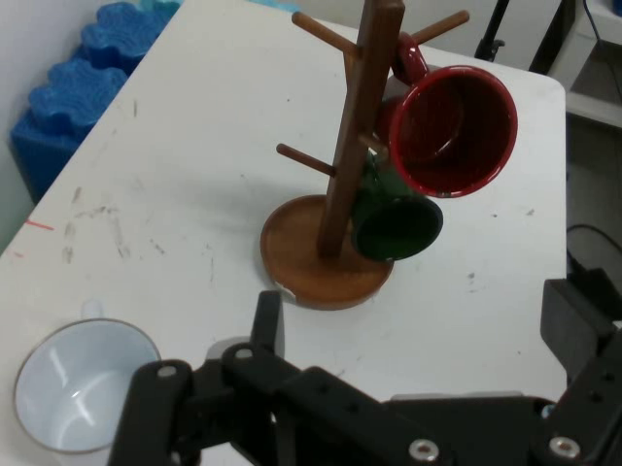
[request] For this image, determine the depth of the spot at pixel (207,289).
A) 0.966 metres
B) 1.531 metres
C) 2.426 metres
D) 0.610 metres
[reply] D) 0.610 metres
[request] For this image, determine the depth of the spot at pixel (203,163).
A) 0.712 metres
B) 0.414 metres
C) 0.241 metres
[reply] A) 0.712 metres
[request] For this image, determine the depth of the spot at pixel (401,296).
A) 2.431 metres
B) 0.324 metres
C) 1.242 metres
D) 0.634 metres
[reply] D) 0.634 metres
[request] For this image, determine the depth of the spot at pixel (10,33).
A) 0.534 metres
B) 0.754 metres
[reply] B) 0.754 metres
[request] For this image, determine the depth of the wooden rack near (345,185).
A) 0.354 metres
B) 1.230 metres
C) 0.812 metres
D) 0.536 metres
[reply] D) 0.536 metres
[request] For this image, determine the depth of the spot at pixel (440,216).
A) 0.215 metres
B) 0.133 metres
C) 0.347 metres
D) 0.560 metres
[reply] D) 0.560 metres
